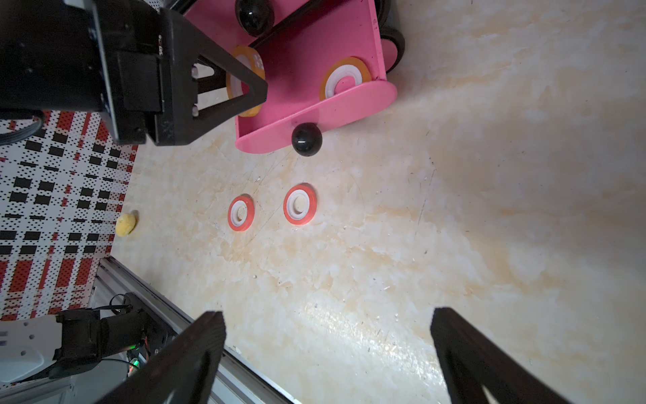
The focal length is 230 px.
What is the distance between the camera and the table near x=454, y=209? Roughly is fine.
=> 23 cm
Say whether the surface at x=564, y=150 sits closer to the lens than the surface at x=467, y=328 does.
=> No
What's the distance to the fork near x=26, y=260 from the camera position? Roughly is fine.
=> Fork not found
